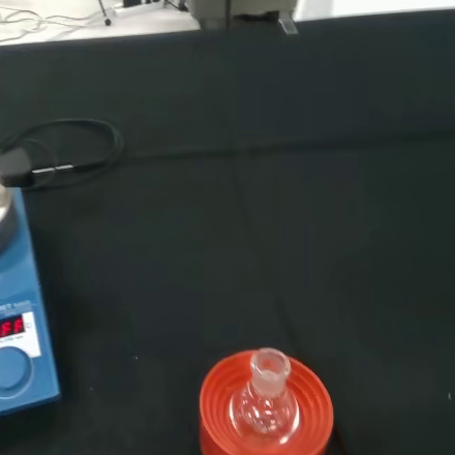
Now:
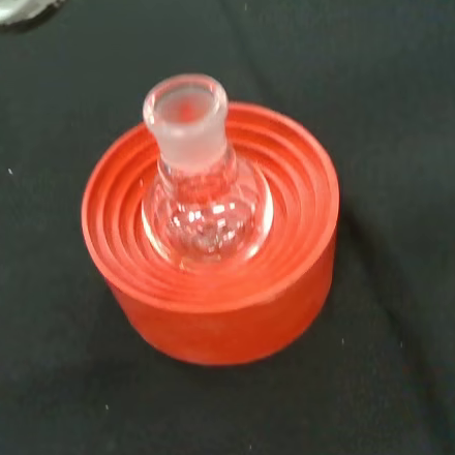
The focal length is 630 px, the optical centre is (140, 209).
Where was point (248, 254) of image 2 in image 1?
[282, 441]
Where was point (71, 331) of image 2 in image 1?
out of view
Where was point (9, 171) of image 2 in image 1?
[135, 356]
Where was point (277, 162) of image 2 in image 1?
[301, 393]
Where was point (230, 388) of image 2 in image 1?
out of view
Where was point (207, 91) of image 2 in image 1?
[281, 359]
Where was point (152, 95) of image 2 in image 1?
[254, 355]
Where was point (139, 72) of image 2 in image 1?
[216, 310]
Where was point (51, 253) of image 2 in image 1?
[161, 416]
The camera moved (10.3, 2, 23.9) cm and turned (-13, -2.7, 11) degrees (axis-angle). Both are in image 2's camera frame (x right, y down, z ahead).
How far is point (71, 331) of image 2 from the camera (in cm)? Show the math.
Match in image 1: out of view, so can't triangulate
Depth by eye: about 26.8 cm
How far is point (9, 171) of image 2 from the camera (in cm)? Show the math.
Match in image 1: (135, 356)
Lens distortion: small
Corrected for the turn = (135, 356) rotated by (13, 2.7, -11) degrees = (178, 207)
Disparity in x = 178 - 9 = 169 px
Pixels from centre = 178 - 140 = 38 px
Depth = (focal length * move right - pixels from centre * move ahead) / disparity = (630 * 10.3 - 38 * 23.9) / 169 = (6489 - 908.2) / 169 = 5580.8 / 169 = 33.0 cm
